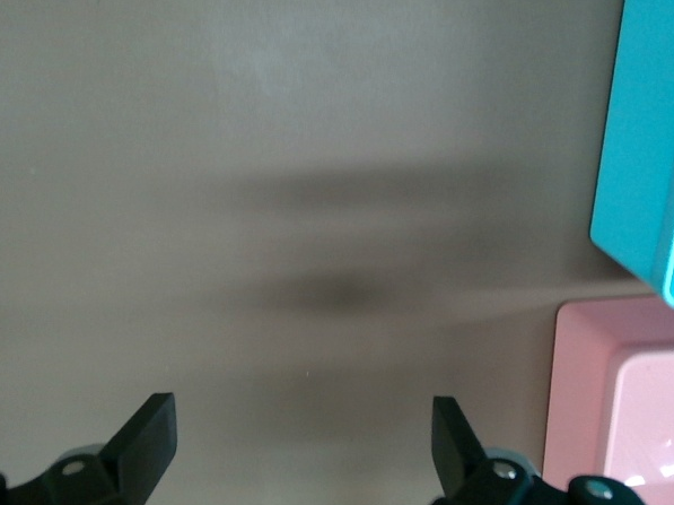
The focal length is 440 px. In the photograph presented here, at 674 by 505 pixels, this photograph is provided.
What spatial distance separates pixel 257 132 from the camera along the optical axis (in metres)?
0.326

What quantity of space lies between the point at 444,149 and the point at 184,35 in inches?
8.07

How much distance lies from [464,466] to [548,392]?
1.087ft

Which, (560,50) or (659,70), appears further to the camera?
(560,50)

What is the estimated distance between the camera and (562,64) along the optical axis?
1.021 ft

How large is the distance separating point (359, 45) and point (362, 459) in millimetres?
363

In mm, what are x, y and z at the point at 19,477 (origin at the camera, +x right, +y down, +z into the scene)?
(-311, 220, 427)

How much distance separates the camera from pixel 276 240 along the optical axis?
35.2 centimetres

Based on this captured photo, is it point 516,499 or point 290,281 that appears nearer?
point 516,499

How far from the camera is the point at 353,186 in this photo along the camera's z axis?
0.339m

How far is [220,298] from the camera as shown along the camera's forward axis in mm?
368

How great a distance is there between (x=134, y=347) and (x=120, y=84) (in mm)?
218

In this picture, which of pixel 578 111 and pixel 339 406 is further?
pixel 339 406

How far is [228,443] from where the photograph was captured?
16.27 inches

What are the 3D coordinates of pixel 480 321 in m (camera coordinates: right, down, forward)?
(0.123, 0.059, 0.374)

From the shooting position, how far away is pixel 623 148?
30.0 centimetres

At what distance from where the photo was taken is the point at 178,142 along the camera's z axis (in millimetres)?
328
